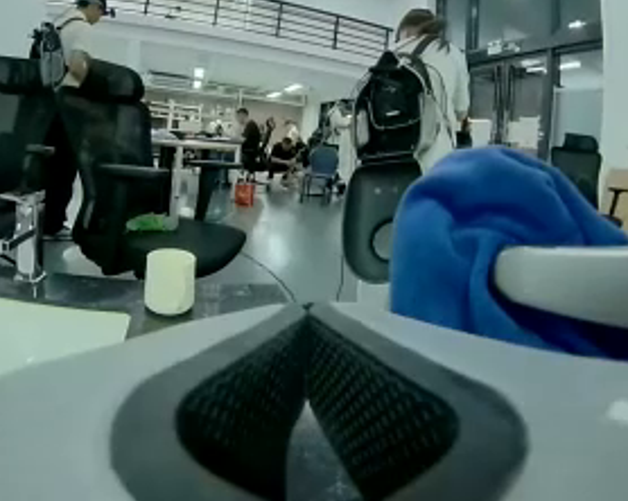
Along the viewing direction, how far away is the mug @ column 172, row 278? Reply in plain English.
The mug @ column 172, row 278 has a depth from the camera of 0.571 m.
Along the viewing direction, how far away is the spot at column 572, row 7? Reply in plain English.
The spot at column 572, row 7 has a depth from the camera of 3.313 m.
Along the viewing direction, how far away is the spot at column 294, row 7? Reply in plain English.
The spot at column 294, row 7 has a depth from the camera of 5.229 m.
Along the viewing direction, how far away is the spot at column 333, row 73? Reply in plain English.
The spot at column 333, row 73 has a depth from the camera of 5.921 m.
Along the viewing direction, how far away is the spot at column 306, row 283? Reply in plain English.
The spot at column 306, row 283 has a depth from the camera of 2.148 m.
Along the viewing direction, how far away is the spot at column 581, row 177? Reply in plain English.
The spot at column 581, row 177 has a depth from the camera of 2.641 m.
